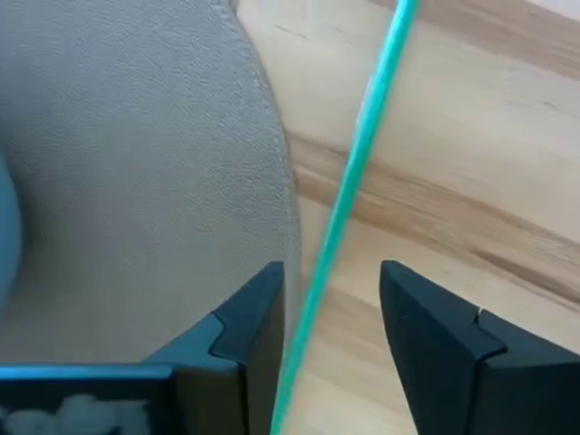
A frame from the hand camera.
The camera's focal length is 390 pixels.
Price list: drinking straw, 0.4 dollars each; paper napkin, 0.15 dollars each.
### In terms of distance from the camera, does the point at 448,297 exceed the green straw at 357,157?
no

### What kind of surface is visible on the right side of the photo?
A light wooden surface

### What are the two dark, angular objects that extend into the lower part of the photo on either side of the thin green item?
They are the jaws of a gripper.

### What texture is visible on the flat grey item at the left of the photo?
It has a fine, pebbled texture resembling leather.

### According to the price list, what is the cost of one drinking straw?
One drinking straw costs 0.4 dollars.

